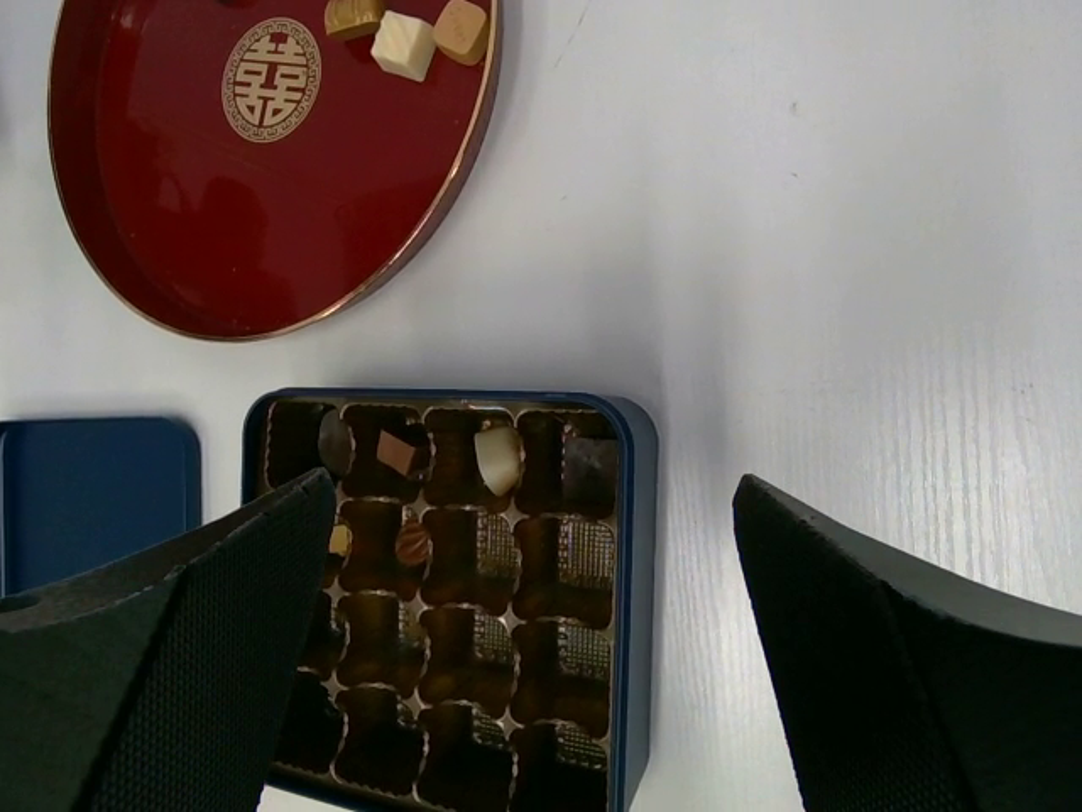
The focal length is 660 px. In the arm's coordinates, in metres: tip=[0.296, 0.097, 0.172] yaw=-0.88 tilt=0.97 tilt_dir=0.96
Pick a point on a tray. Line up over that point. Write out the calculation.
Tray: pixel (475, 680)
Going straight down, the gripper lands at: (646, 464)
Gap right in the picture ≈ -0.082 m
Gap up in the picture ≈ -0.101 m
Picture right, in the arm's axes = (cos(yaw), sin(yaw)) = (cos(-0.88), sin(-0.88)) = (0.637, -0.771)
Picture up, in the arm's axes = (-sin(yaw), cos(yaw)) = (0.771, 0.637)
Move = gap right × picture right + gap up × picture up = -0.082 × (0.637, -0.771) + (-0.101) × (0.771, 0.637) = (-0.130, -0.001) m
Goal = tip + move = (0.296, 0.097) + (-0.130, -0.001) = (0.166, 0.096) m
Distance to move = √((-0.130)² + (-0.001)²) = 0.130 m
Lined up already (within 0.02 m)? 0.130 ≥ 0.02, so no
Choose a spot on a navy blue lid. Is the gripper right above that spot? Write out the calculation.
Navy blue lid: pixel (95, 489)
Going straight down, the gripper lands at: (646, 464)
Gap right in the picture ≈ -0.365 m
Gap up in the picture ≈ -0.027 m
Picture right, in the arm's axes = (cos(yaw), sin(yaw)) = (cos(-0.88), sin(-0.88)) = (0.637, -0.771)
Picture up, in the arm's axes = (-sin(yaw), cos(yaw)) = (0.771, 0.637)
Move = gap right × picture right + gap up × picture up = -0.365 × (0.637, -0.771) + (-0.027) × (0.771, 0.637) = (-0.253, 0.264) m
Goal = tip + move = (0.296, 0.097) + (-0.253, 0.264) = (0.043, 0.361) m
Distance to move = √((-0.253)² + 0.264²) = 0.366 m
Lined up (within 0.02 m)? 0.366 ≥ 0.02, so no
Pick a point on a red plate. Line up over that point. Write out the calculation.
Red plate: pixel (249, 176)
Going straight down, the gripper lands at: (646, 464)
Gap right in the picture ≈ -0.236 m
Gap up in the picture ≈ 0.157 m
Picture right, in the arm's axes = (cos(yaw), sin(yaw)) = (cos(-0.88), sin(-0.88)) = (0.637, -0.771)
Picture up, in the arm's axes = (-sin(yaw), cos(yaw)) = (0.771, 0.637)
Move = gap right × picture right + gap up × picture up = -0.236 × (0.637, -0.771) + 0.157 × (0.771, 0.637) = (-0.029, 0.282) m
Goal = tip + move = (0.296, 0.097) + (-0.029, 0.282) = (0.267, 0.379) m
Distance to move = √((-0.029)² + 0.282²) = 0.283 m
Lined up already (within 0.02 m)? 0.283 ≥ 0.02, so no
